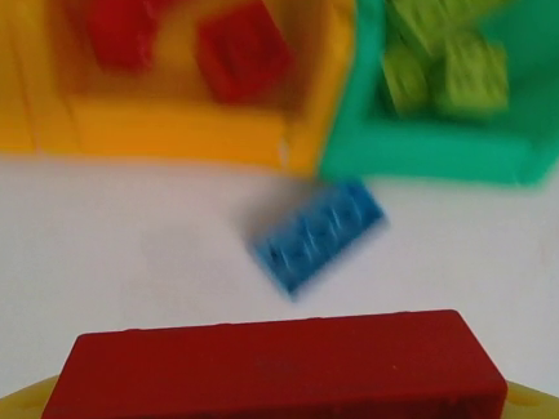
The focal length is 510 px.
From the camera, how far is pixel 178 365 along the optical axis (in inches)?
2.84

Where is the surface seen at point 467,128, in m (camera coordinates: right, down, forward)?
(0.102, -0.044, 0.277)

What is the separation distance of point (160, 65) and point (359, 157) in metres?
0.109

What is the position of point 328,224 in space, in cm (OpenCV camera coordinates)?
(2.4, 0.8, 24.5)

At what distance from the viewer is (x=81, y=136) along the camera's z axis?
203mm

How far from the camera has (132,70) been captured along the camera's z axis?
238 millimetres

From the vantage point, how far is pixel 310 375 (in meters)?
0.070

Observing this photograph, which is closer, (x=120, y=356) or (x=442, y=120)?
(x=120, y=356)

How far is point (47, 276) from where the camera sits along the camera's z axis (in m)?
0.237

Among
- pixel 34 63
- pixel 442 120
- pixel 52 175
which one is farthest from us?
pixel 442 120

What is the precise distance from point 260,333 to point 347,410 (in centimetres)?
1.8

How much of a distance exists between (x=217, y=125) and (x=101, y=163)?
0.070m

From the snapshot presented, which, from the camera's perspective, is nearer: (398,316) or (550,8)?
(398,316)

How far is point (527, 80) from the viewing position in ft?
0.849

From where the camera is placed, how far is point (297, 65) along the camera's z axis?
23.0 centimetres

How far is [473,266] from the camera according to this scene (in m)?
0.282

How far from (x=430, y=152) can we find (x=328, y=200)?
0.052 metres

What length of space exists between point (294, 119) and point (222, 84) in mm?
36

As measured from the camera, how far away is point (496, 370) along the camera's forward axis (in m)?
0.070

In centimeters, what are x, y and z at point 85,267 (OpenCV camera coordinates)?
(-9.3, 2.8, 24.1)

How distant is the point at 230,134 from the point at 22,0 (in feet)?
0.291

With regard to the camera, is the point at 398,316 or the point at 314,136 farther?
the point at 314,136

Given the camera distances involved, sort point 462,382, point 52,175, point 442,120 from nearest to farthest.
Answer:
1. point 462,382
2. point 52,175
3. point 442,120
